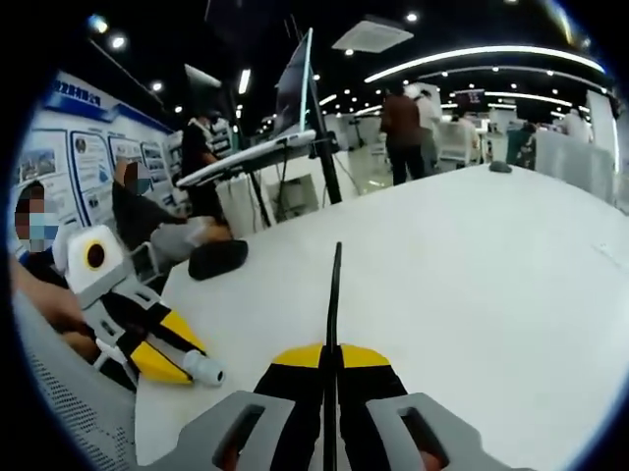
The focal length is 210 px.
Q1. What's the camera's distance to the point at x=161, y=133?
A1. 247.0 cm.

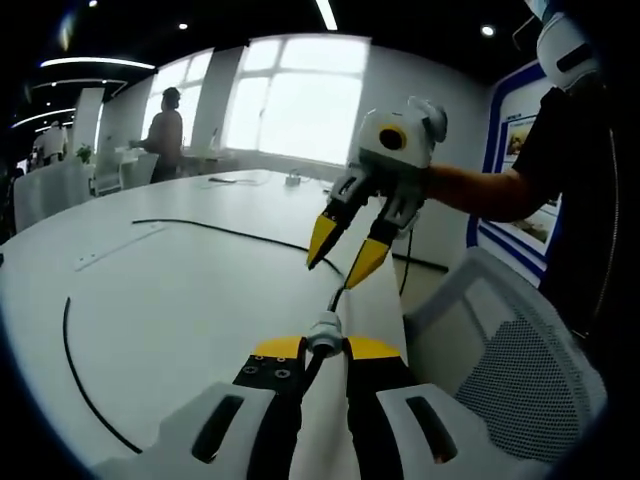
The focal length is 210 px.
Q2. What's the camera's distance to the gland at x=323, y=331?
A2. 11.9 cm.

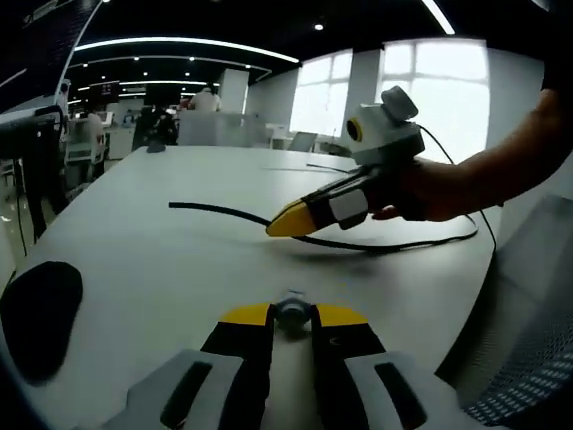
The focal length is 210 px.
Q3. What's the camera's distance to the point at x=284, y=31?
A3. 300.8 cm.

